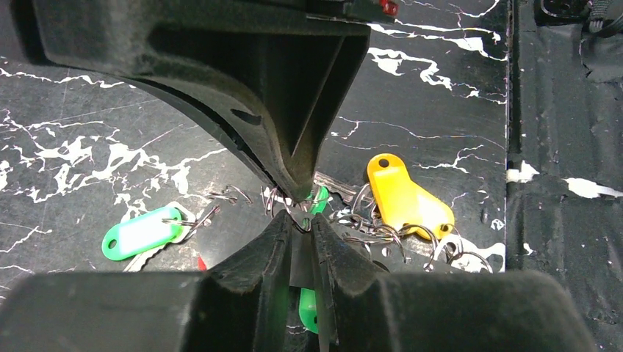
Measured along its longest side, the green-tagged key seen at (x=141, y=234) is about 48 mm.
